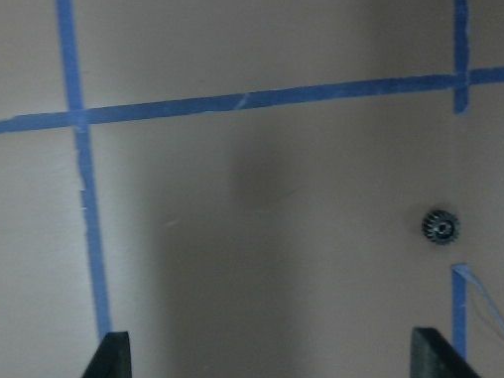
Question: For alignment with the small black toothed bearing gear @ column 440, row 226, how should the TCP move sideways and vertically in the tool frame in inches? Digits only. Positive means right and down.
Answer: (+4.9, -0.3)

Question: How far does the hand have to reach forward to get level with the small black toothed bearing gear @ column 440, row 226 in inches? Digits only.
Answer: 5.7

